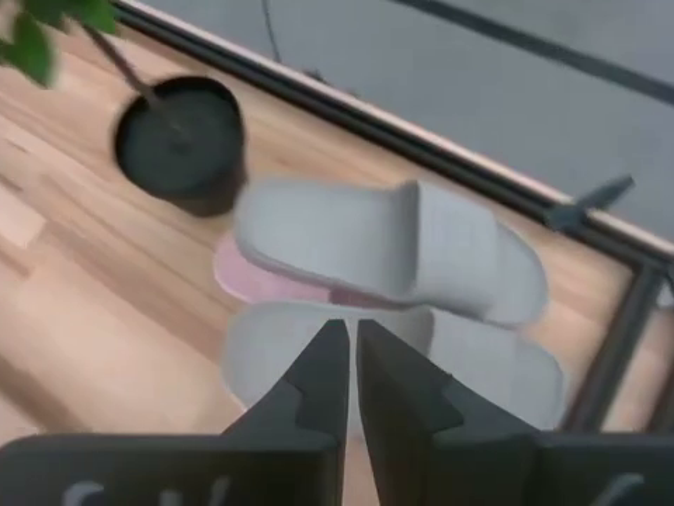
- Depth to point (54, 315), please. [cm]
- 44.6 cm.
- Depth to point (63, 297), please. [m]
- 0.453 m.
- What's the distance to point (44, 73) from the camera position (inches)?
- 8.6 in.
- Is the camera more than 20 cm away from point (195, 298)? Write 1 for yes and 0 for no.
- 1
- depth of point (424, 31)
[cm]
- 166.7 cm.
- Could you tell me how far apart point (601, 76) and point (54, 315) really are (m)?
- 1.756 m.
